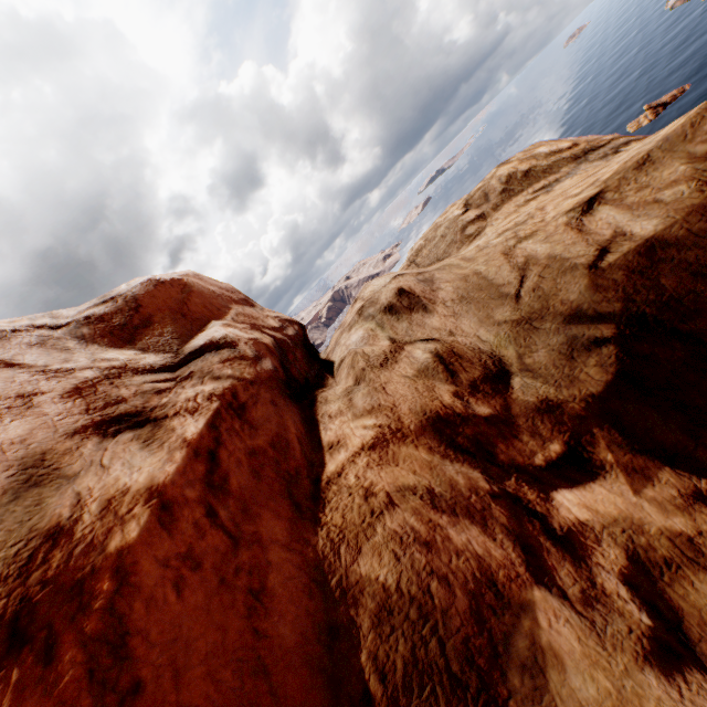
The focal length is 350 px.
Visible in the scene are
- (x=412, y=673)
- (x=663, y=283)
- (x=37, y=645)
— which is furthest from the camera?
(x=663, y=283)

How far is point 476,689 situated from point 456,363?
356cm

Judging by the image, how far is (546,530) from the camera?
327cm

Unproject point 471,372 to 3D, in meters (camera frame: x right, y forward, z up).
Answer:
(1.65, 4.95, -0.27)

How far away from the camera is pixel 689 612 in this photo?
2639 mm

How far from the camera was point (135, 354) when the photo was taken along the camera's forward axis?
4.83 meters

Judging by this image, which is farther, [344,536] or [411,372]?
[411,372]

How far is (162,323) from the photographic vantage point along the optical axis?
5.41 m

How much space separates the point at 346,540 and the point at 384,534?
35 cm

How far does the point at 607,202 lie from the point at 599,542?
435 centimetres

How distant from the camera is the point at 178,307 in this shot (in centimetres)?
577

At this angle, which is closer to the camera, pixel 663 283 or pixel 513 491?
pixel 513 491

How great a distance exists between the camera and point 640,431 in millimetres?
3809

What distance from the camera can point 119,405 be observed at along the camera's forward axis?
12.0 feet

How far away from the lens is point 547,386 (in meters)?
4.53

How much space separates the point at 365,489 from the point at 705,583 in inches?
109

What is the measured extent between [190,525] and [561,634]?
2.80 metres

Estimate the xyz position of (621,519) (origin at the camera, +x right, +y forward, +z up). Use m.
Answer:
(2.48, 3.27, -1.54)

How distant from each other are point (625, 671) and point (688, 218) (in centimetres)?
450

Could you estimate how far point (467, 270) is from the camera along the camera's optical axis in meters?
6.82

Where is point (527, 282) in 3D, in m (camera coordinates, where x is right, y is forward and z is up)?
(2.65, 5.39, 1.09)

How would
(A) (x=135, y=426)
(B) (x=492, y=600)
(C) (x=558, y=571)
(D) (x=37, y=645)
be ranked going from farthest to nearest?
1. (A) (x=135, y=426)
2. (C) (x=558, y=571)
3. (B) (x=492, y=600)
4. (D) (x=37, y=645)

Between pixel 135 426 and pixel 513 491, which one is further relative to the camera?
pixel 513 491
